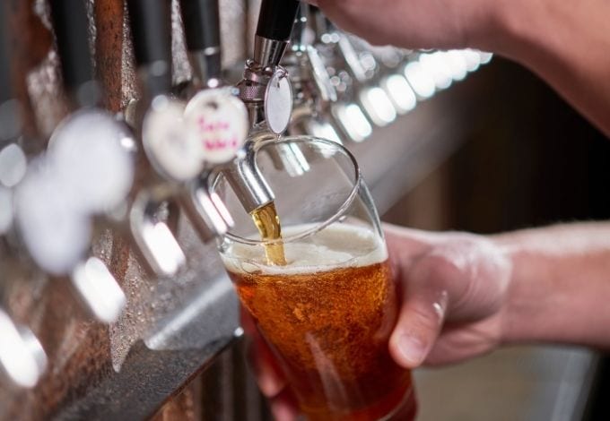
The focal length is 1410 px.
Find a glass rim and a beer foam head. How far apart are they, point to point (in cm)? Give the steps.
Glass rim: at (315, 225), depth ≈ 74.9 cm
Beer foam head: at (312, 252), depth ≈ 71.0 cm
Difference across the image ≈ 1.3 cm
Depth difference = 74.9 − 71.0 = 3.9 cm
Distance = √(difference across the image² + depth difference²) = √(1.3² + 3.9²) = 4.1 cm
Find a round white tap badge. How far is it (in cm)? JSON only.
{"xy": [170, 141], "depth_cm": 74.3}
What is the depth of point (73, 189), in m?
0.68
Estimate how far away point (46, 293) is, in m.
0.70
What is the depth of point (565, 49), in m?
0.79
